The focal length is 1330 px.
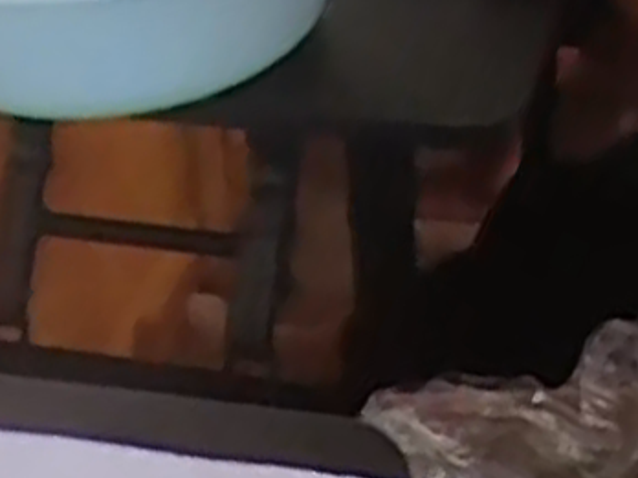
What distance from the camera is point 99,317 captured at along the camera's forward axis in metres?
1.545

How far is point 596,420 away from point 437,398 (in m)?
0.086

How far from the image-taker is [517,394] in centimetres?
65.2

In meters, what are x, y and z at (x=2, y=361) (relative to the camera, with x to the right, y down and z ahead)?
(-0.201, 0.078, 0.843)

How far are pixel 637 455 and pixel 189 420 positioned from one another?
270mm

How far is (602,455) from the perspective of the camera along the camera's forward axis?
0.660m

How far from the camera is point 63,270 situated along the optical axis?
1519 mm

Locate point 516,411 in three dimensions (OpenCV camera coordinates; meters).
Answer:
(0.096, 0.084, 0.648)

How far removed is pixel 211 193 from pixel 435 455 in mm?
822

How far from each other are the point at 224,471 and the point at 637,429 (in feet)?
1.068

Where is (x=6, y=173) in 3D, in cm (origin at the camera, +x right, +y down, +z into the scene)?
(-19.9, -4.2, 84.2)

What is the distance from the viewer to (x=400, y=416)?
0.630 m

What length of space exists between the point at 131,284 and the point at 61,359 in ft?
2.130

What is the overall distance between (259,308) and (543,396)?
214 millimetres

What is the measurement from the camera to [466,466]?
0.643 metres

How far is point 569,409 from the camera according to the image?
665 mm

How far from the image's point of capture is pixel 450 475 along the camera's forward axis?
0.632m

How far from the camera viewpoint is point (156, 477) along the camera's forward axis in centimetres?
41.5
